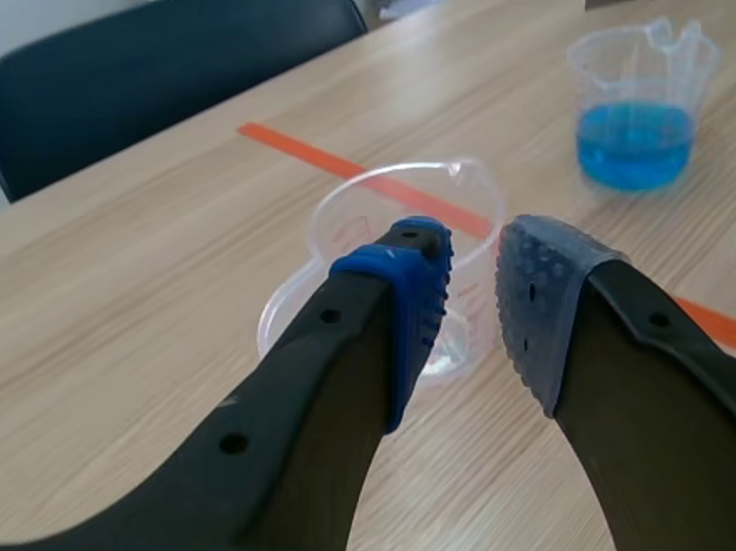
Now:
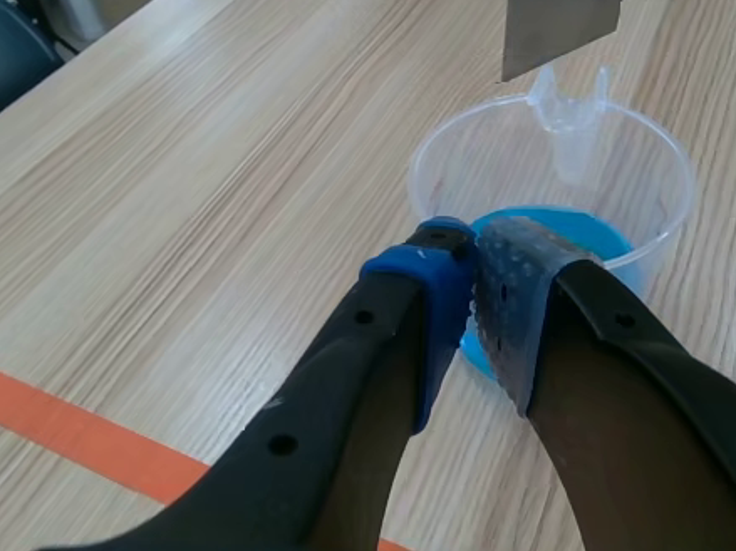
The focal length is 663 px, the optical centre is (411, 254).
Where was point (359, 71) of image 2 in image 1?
[558, 50]
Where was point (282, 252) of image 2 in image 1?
[488, 125]
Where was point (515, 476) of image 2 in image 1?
[594, 221]
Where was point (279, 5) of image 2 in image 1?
[514, 13]
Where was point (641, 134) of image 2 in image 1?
[700, 47]
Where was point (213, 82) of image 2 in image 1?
[462, 48]
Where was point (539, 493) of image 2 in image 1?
[605, 228]
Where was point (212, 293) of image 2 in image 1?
[444, 136]
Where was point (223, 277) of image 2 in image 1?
[452, 131]
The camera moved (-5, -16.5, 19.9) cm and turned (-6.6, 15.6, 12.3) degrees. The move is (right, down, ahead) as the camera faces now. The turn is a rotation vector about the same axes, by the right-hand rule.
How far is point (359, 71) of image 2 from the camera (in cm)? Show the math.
In image 1: (558, 50)
Lens distortion: small
With the camera's turn undone = (558, 50) rotated by (6.6, -15.6, -12.3) degrees = (322, -42)
Disparity in y = -42 − 71 = -113 px
Pixels from centre = -42 − 254 = -296 px
Depth = (focal length × move down − pixels from centre × move ahead) ÷ disparity = (663 × (-16.5) − (-296) × 19.9) ÷ (-113) = (-10939.5 − (-5890.4)) ÷ (-113) = -5049.1 ÷ (-113) = 44.7 cm
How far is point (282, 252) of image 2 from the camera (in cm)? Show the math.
In image 1: (488, 125)
Lens distortion: small
With the camera's turn undone = (488, 125) rotated by (6.6, -15.6, -12.3) degrees = (268, 47)
Disparity in y = 47 − 252 = -205 px
Pixels from centre = 47 − 254 = -207 px
Depth = (focal length × move down − pixels from centre × move ahead) ÷ disparity = (663 × (-16.5) − (-207) × 19.9) ÷ (-205) = (-10939.5 − (-4119.3)) ÷ (-205) = -6820.2 ÷ (-205) = 33.3 cm
